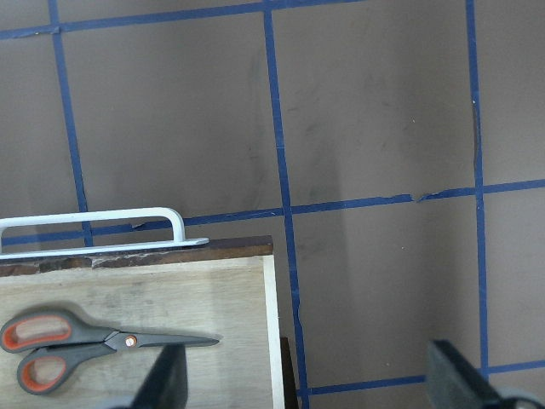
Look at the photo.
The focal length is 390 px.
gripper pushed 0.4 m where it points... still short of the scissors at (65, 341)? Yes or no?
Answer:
no
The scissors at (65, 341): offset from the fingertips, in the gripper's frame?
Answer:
left 20.4 cm; down 8.5 cm; forward 19.3 cm
